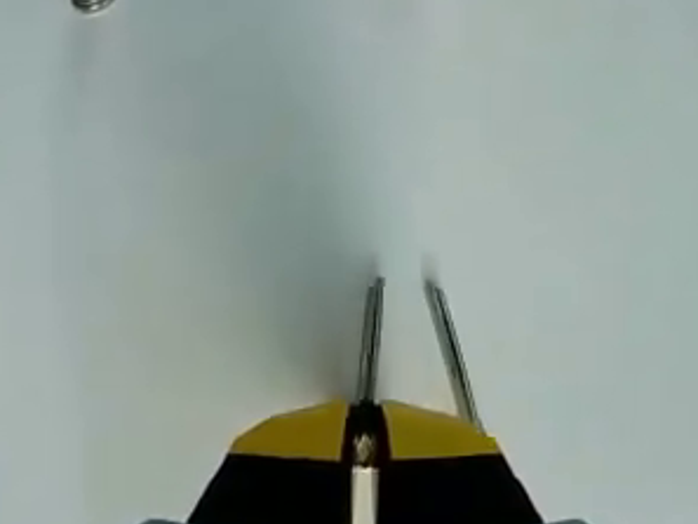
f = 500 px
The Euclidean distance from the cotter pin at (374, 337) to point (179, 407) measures 5.6 centimetres.
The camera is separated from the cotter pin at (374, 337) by 13.5 centimetres.
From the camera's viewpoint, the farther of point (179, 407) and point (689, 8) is point (689, 8).
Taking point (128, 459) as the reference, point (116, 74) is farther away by 2.2 centimetres.
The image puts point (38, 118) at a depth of 13.3 centimetres.
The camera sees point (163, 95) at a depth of 14.1 centimetres.
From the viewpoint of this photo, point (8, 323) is 12.0 centimetres away.
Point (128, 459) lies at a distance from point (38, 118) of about 10.7 centimetres.
